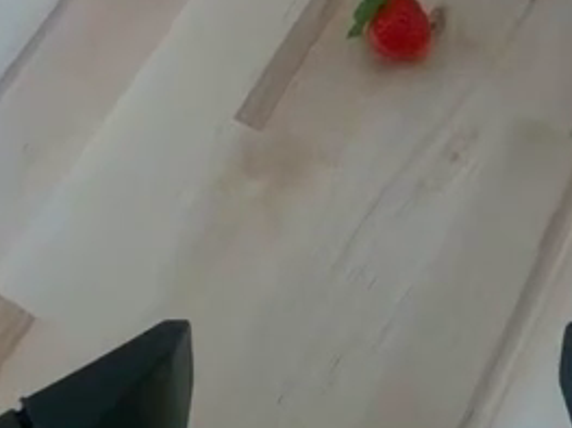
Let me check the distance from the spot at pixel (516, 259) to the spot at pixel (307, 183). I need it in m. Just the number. 0.076
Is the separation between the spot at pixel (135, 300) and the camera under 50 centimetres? Yes.
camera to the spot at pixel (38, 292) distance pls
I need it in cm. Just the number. 25.0
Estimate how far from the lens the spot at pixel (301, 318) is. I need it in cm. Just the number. 23.3
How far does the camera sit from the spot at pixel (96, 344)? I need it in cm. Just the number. 24.0
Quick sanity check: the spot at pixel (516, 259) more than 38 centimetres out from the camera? No.
